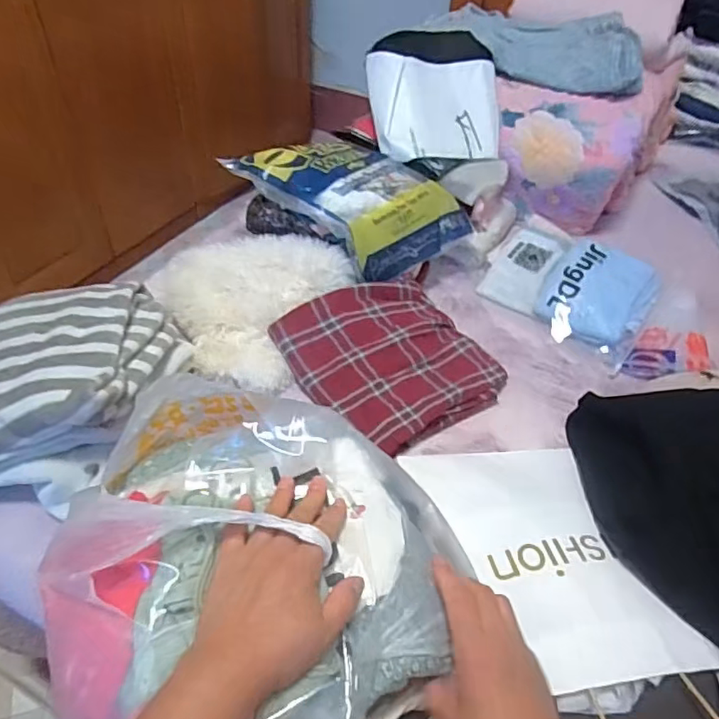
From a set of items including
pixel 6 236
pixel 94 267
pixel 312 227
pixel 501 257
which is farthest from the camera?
pixel 94 267

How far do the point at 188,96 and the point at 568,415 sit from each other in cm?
141.3

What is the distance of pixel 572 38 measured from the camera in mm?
1166

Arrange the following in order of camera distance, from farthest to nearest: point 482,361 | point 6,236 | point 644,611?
point 6,236
point 482,361
point 644,611

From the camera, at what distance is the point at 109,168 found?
1512mm

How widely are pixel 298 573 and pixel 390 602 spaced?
83 mm

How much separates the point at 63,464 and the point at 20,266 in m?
0.931

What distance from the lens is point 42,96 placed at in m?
1.286

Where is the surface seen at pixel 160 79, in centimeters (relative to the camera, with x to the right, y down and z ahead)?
(-54.2, -76.1, 155.2)

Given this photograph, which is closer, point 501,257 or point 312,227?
point 312,227

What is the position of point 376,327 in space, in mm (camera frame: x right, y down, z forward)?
(26, -50, 870)

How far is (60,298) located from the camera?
753 millimetres

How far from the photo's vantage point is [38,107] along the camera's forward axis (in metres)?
1.284

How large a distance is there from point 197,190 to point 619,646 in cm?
168.0

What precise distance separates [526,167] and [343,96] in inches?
52.29

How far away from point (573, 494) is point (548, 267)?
0.458 metres

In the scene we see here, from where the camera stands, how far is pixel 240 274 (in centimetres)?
89.6

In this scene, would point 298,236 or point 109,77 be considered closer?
point 298,236

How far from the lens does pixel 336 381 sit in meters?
0.815

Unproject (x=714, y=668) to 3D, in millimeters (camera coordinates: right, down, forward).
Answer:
(342, 298, 542)

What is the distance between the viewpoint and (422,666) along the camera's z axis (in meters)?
0.408

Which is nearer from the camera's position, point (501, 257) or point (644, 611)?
point (644, 611)

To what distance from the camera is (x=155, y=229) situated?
5.694 feet
